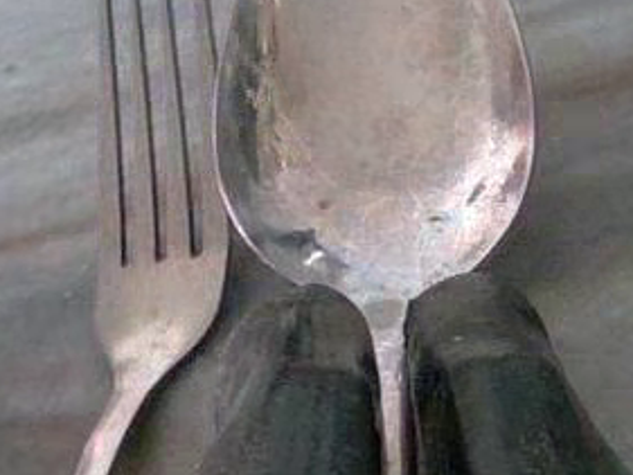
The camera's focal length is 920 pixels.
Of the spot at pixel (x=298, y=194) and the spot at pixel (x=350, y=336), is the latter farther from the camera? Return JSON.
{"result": false}

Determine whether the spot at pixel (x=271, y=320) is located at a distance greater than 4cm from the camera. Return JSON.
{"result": true}

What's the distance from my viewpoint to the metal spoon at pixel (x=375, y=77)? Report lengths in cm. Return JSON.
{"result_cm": 12.2}

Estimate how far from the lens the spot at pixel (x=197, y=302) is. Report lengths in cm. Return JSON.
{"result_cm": 12.2}

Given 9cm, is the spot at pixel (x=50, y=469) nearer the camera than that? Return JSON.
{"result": false}

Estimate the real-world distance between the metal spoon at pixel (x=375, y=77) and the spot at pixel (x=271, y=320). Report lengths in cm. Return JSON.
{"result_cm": 4.2}

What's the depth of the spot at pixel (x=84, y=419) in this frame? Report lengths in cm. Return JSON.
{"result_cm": 11.7}

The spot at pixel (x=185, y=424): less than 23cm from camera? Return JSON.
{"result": true}

